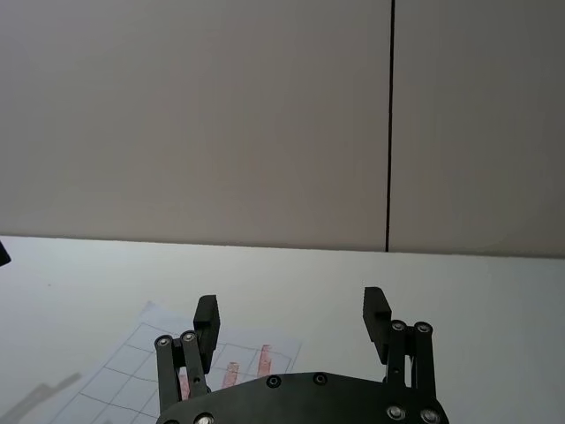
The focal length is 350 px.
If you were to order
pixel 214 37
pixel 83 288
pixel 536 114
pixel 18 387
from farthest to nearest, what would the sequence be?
pixel 83 288
pixel 214 37
pixel 536 114
pixel 18 387

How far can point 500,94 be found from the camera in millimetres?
401

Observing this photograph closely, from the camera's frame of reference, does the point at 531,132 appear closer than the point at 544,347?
No

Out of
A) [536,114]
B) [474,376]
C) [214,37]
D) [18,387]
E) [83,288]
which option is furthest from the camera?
[83,288]

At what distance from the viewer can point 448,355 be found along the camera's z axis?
354 mm

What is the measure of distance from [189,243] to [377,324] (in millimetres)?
504

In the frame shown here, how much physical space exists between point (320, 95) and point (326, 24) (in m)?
0.084

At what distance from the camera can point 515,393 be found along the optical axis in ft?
1.030

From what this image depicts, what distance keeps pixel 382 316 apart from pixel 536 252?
43.7 centimetres

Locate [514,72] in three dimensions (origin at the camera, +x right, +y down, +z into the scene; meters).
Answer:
(0.264, -0.157, 0.389)

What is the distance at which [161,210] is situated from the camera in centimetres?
60.3

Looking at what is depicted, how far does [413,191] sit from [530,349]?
223mm

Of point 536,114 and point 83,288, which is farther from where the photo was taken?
point 83,288

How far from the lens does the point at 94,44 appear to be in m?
0.501

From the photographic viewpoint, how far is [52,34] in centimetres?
50.8

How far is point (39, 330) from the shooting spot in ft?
1.434

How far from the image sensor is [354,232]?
0.529 m

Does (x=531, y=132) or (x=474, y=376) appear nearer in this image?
(x=474, y=376)

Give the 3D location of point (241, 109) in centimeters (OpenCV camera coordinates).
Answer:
(-5.5, -14.4, 49.1)

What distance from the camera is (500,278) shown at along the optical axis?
1.444 ft

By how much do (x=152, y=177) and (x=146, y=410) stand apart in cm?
36.4

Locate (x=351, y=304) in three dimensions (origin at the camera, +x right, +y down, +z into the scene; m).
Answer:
(0.089, 0.114, 0.430)

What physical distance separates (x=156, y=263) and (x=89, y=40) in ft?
1.124
